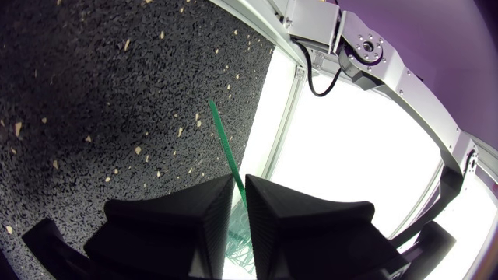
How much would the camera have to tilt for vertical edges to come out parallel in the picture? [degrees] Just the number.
16
